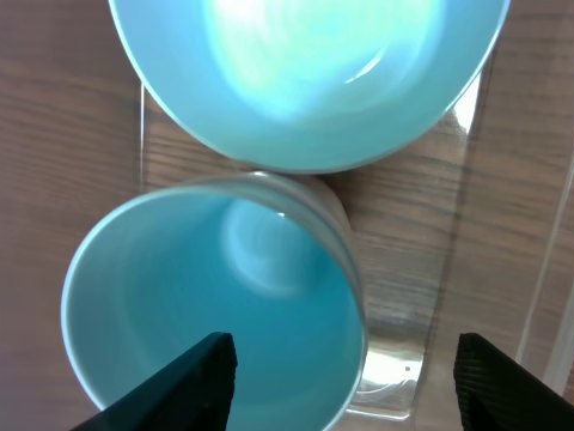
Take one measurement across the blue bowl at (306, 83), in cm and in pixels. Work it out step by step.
True size ≈ 10.0 cm
Edges: (147, 86), (466, 86)
Size in the image = 466 − 147 = 319 px
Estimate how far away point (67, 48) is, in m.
0.191
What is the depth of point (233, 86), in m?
0.152
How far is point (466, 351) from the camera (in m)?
0.086
